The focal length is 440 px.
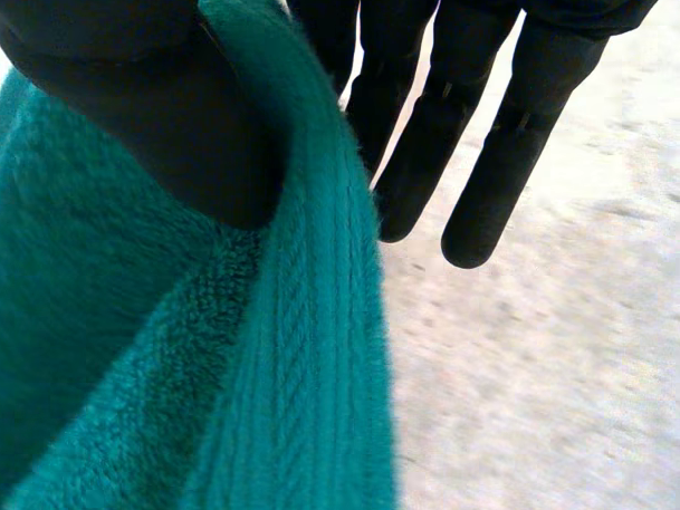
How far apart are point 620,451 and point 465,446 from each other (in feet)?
0.588

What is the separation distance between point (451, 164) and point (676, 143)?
0.285 metres

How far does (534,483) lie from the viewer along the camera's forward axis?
0.546 meters

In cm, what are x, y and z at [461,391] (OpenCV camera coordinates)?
(16.3, 18.3, 59.3)

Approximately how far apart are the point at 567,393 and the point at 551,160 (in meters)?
0.314

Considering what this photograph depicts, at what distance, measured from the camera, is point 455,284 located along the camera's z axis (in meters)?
0.624

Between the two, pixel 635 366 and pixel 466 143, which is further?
pixel 466 143

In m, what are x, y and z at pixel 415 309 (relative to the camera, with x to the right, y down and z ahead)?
(0.108, 0.078, 0.633)

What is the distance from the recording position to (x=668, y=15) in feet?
2.005

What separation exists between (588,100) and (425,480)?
0.569 m

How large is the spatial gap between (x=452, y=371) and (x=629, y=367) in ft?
0.693

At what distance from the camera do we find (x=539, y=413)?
560mm

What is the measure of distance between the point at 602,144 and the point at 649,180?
7.5cm

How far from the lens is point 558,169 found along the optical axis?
0.613 metres

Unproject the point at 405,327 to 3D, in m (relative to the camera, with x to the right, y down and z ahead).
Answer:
(0.094, 0.104, 0.632)

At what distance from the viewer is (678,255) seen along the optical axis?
1.807 ft

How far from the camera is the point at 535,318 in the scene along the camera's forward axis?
1.917 feet

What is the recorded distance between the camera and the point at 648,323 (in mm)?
545

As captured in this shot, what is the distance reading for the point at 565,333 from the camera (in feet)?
1.870
